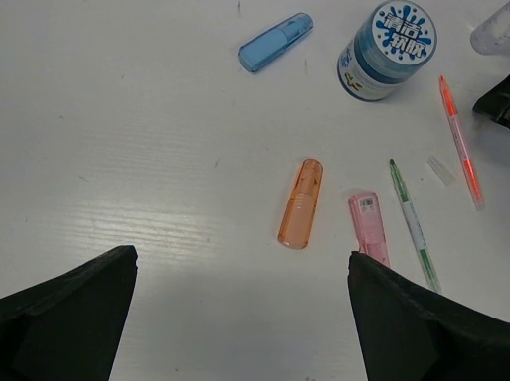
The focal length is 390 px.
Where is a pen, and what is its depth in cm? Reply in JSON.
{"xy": [448, 102], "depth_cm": 40.4}
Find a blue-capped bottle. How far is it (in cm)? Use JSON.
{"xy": [393, 45], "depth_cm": 32.4}
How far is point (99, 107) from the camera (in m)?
0.344
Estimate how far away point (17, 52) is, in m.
0.338
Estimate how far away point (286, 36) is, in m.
0.373
